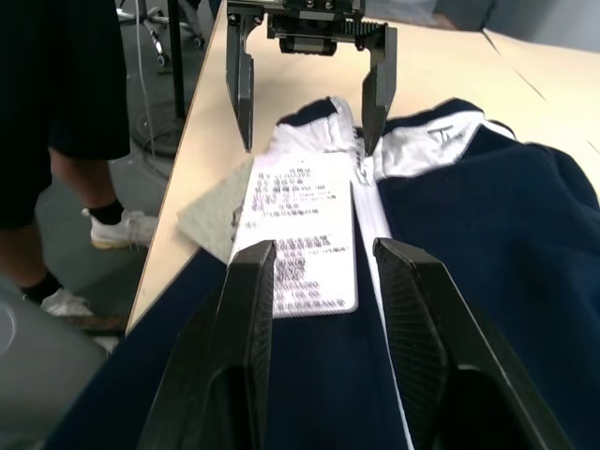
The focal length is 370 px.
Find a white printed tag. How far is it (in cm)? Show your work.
Location: (298, 201)
Opposite edges: (235, 237), (352, 232)
Size in the image = √((352 - 235)² + (237 - 232)²) = 117 px
Actual size ≈ 5.9 cm
Distance from the camera = focal length × actual size / size in the image = 370 × 5.9 / 117 = 18.7 cm
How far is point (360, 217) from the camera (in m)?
0.204
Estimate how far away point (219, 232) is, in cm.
19.6
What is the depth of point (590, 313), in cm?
15.1
